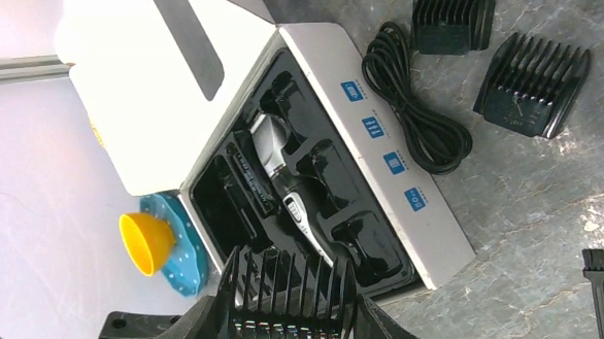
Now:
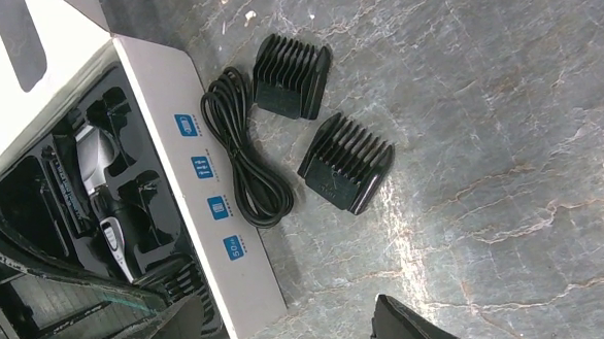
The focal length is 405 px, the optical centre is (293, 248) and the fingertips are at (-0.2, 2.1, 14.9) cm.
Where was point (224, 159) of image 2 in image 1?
[390, 116]
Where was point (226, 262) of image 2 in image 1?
[410, 213]
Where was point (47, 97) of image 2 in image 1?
[228, 100]
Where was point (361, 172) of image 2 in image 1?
[552, 90]
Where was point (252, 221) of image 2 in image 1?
[430, 169]
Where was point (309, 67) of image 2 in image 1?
out of view
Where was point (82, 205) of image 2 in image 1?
[265, 188]
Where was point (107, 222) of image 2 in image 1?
[289, 197]
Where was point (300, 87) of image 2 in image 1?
[467, 17]
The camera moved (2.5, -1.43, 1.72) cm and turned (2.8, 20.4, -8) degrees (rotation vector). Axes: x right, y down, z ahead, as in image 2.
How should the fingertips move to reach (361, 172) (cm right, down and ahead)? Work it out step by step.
In image 1: (552, 90)
Lens distortion: small, but the shift is too small to rely on once the turn is undone
Depth ~ 23.9 cm
Right of the camera = (x - centre x) * depth / focal length = (361 - 293) * 23.9 / 405 = 4.0 cm
Down from the camera = (y - centre y) * depth / focal length = (172 - 248) * 23.9 / 405 = -4.5 cm
From the fingertips = (right, down, depth) - fingertips = (4.0, -4.5, 23.9) - (-0.2, 2.1, 14.9) = (4.2, -6.6, 9.0) cm
Would the fingertips close on that exact spot? no
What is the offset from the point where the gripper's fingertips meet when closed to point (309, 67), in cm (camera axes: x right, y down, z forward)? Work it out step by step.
In image 1: out of view, so can't triangulate
Depth ~ 24.1 cm
Right of the camera = (x - centre x) * depth / focal length = (309 - 293) * 24.1 / 405 = 1.0 cm
Down from the camera = (y - centre y) * depth / focal length = (67 - 248) * 24.1 / 405 = -10.8 cm
From the fingertips = (right, down, depth) - fingertips = (1.0, -10.8, 24.1) - (-0.2, 2.1, 14.9) = (1.2, -12.9, 9.2) cm
Would the fingertips close on that exact spot? no
